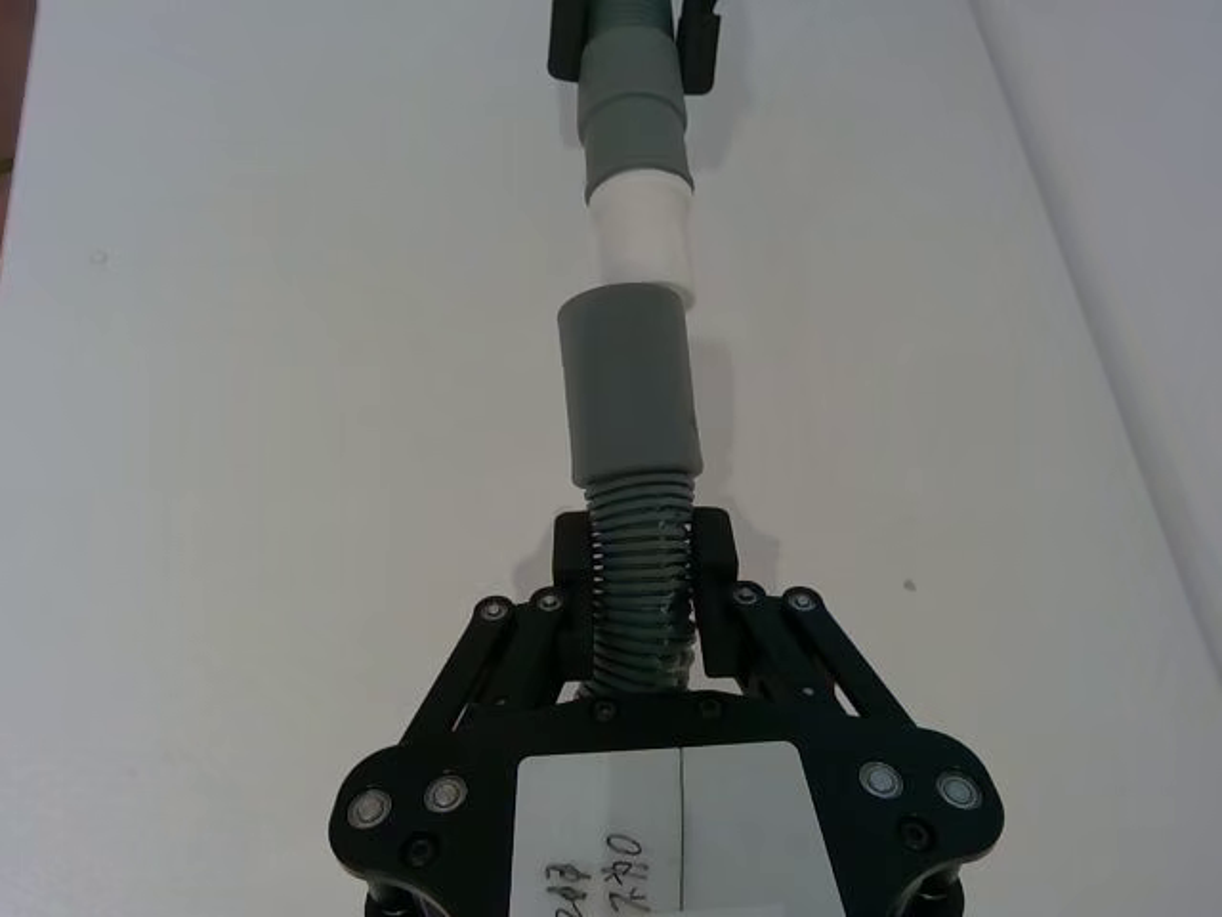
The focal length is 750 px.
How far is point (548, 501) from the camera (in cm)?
23.2
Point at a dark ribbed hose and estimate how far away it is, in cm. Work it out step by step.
Location: (638, 511)
Edge pixels: (596, 583), (688, 583)
Size in the image = 688 - 596 = 92 px
Real size: about 2.0 cm
Depth = focal length * real size / size in the image = 750 * 2.0 / 92 = 16.3 cm
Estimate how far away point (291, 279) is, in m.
0.24
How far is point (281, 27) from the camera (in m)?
0.28
